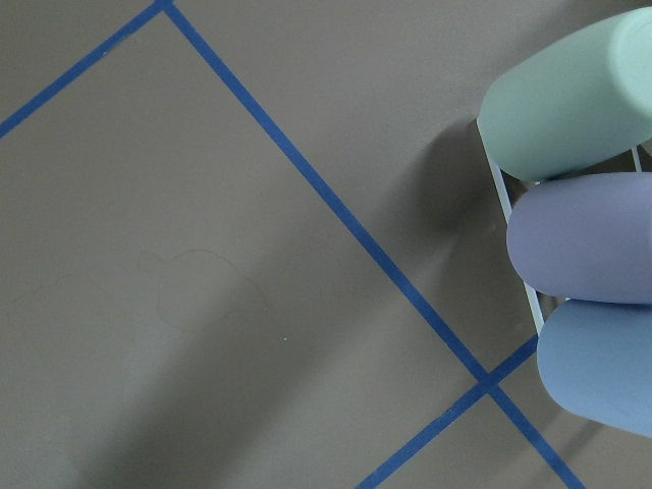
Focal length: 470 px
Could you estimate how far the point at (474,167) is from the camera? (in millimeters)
370 millimeters
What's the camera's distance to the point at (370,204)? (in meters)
0.370 meters
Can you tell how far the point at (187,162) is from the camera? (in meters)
0.376 meters
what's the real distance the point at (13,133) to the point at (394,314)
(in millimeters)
340 millimeters
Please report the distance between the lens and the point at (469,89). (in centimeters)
37.4 centimeters
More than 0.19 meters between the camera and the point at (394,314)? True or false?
true
